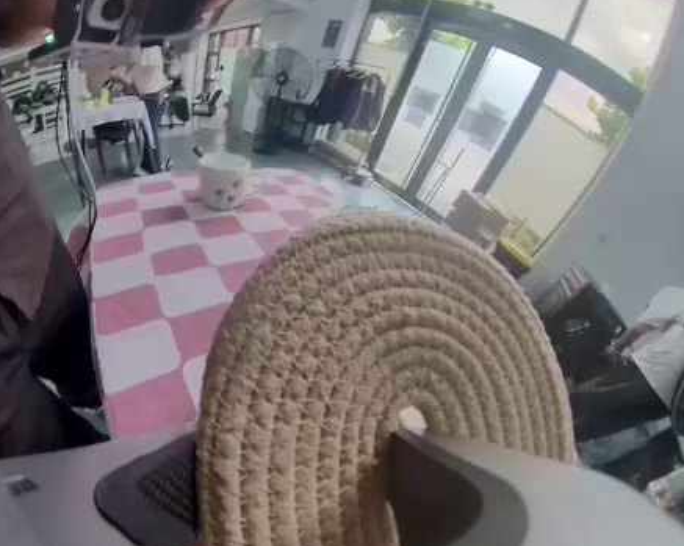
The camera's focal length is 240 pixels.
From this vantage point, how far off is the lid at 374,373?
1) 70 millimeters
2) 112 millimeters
1) 70 millimeters
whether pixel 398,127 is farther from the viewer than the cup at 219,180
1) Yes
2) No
1) Yes
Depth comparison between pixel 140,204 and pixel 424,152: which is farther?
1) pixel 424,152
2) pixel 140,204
1) pixel 424,152
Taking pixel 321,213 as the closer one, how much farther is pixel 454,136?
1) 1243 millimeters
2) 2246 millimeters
2) 2246 millimeters
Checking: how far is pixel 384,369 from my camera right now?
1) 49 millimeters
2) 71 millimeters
2) 71 millimeters
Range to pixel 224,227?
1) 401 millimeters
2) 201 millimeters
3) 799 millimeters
1) 401 millimeters
